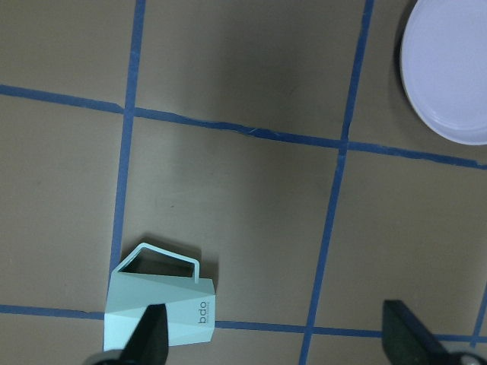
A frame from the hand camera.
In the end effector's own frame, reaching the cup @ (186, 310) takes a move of 7.3 cm left, 9.2 cm down and 18.6 cm forward.
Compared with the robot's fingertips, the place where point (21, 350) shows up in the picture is lower.
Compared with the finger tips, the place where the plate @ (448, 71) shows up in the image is higher.
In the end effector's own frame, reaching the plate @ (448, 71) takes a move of 22.0 cm right, 15.8 cm up and 26.9 cm forward.
